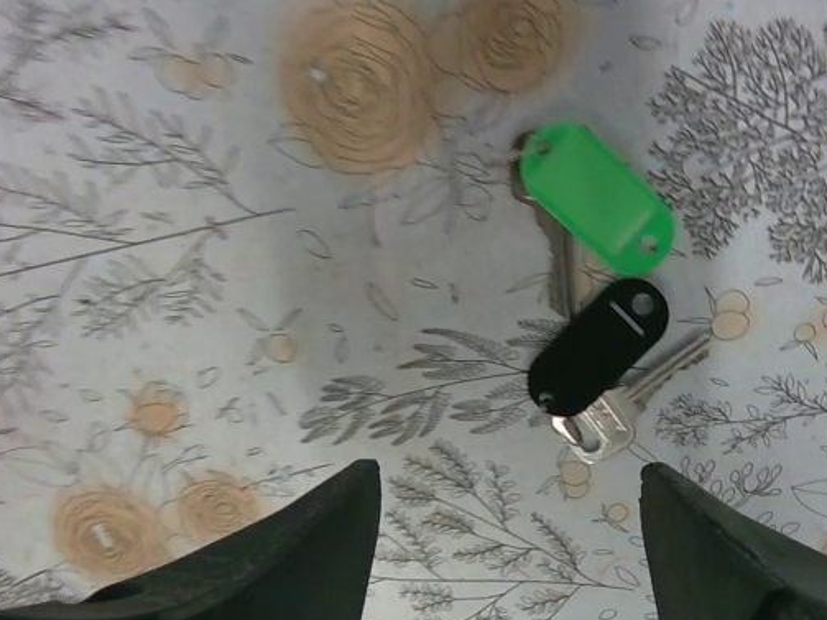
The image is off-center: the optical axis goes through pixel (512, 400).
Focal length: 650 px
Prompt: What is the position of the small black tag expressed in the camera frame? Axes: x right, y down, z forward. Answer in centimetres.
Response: 3.0, -2.1, 18.6

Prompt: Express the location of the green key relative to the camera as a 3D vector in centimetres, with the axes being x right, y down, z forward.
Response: 1.6, -5.9, 16.7

